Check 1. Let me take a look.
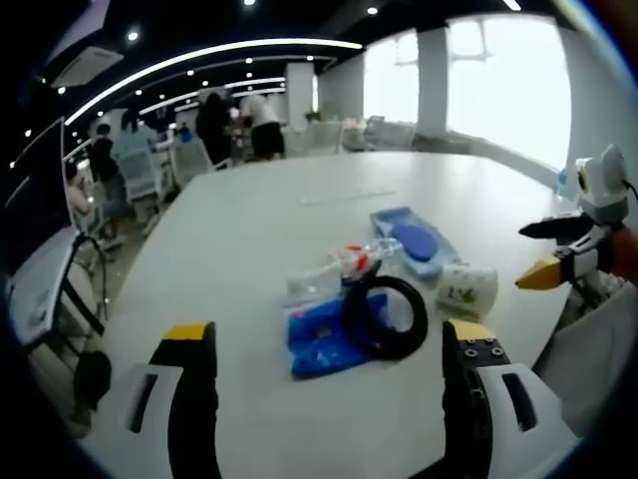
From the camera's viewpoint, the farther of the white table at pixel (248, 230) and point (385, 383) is the white table at pixel (248, 230).
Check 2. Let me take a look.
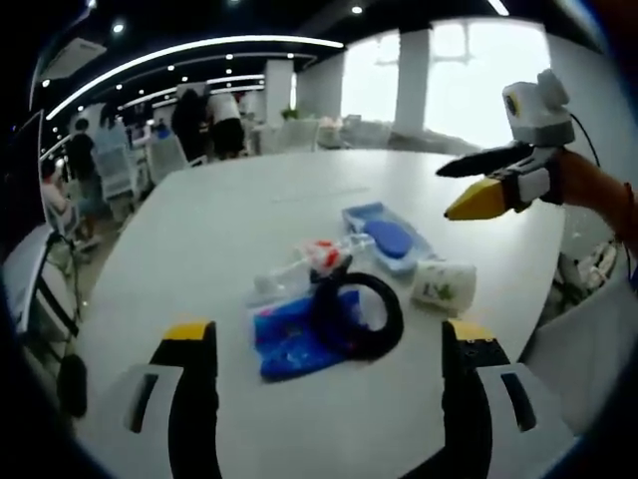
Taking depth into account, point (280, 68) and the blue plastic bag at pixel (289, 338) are 6.020 meters apart.
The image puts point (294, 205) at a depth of 0.508 meters.
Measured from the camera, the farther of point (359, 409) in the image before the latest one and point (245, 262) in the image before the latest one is point (245, 262) in the image before the latest one.
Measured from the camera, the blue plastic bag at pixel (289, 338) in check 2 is 0.201 meters away.
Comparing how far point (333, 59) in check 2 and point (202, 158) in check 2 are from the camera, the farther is point (333, 59) in check 2.
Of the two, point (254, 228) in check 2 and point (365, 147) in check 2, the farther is point (365, 147) in check 2.
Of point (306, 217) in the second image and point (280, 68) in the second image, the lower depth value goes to point (306, 217) in the second image.
